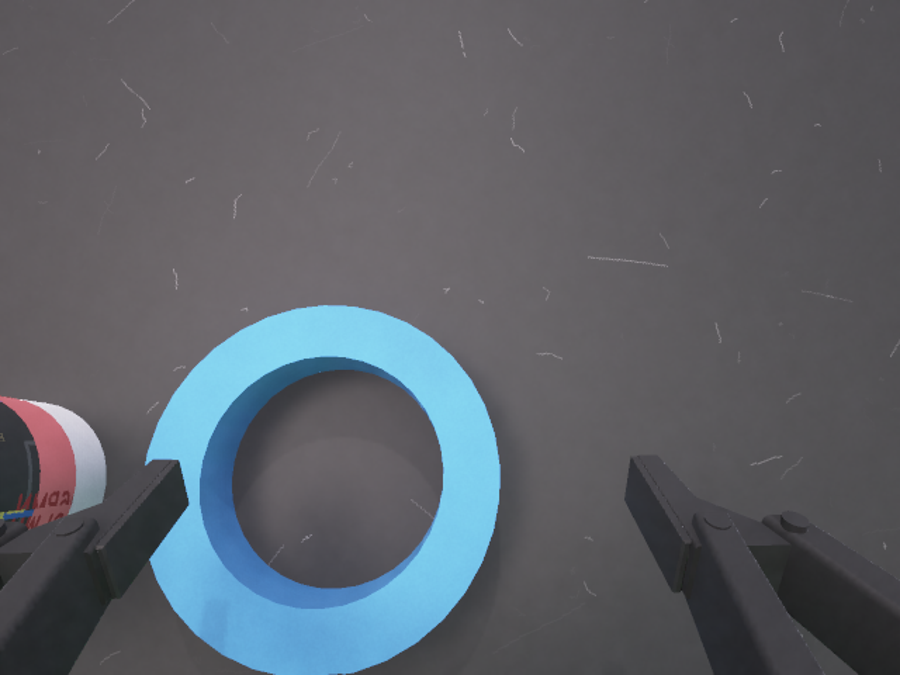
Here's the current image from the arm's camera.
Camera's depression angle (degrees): 76
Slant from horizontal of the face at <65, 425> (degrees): 89
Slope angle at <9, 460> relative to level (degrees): 90
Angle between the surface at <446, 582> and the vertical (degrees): 90
